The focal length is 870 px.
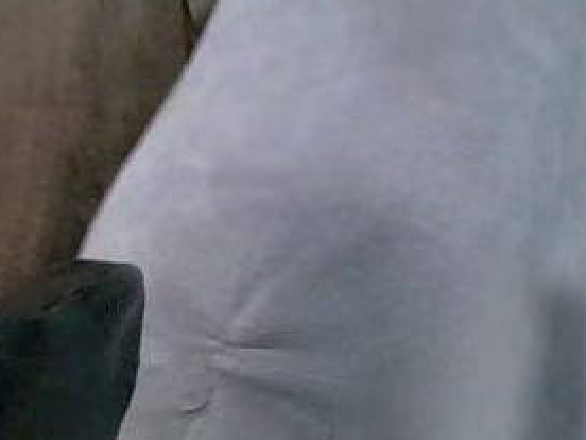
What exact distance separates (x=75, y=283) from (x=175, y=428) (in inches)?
2.22

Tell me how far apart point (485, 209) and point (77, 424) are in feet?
0.296

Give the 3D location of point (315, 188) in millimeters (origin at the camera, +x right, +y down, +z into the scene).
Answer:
(4, -6, 154)

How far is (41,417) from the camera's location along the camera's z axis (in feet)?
0.250

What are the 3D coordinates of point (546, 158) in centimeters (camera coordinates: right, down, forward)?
(5.0, -1.2, 16.7)

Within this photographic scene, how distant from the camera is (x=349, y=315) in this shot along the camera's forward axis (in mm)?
142

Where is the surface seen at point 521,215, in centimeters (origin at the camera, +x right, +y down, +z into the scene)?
(4.2, -0.1, 15.9)

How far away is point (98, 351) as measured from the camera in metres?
0.094

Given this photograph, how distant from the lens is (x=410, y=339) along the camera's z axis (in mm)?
143

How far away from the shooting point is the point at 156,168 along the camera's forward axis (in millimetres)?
185

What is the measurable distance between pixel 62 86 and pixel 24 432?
141mm

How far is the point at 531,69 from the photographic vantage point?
172 millimetres

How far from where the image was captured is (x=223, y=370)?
145 mm

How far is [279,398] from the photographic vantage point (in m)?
0.141

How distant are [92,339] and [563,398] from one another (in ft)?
0.338

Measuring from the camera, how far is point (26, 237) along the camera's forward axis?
7.38 inches
